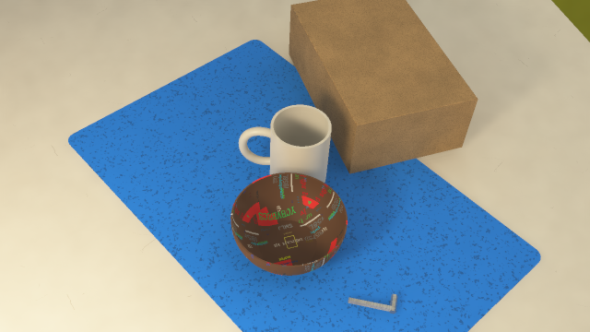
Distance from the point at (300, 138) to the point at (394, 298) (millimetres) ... 222 millimetres
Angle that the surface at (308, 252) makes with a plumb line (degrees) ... 89°
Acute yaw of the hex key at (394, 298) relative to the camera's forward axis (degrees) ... 81°
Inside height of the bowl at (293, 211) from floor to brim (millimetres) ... 49 millimetres
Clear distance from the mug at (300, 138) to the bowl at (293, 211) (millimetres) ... 8 millimetres
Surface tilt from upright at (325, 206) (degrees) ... 27°
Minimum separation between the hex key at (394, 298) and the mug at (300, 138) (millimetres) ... 141 millimetres
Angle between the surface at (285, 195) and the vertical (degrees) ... 32°
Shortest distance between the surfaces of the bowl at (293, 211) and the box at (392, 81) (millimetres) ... 67 millimetres
